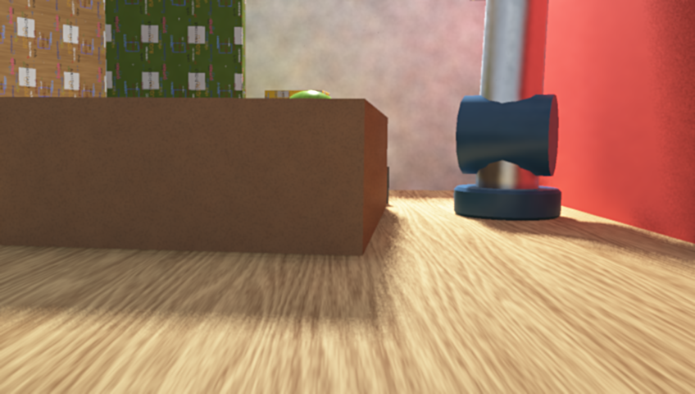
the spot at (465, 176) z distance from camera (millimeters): 1345
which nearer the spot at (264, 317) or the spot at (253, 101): spot at (264, 317)
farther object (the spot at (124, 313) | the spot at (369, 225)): spot at (369, 225)
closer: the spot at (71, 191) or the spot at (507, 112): spot at (71, 191)
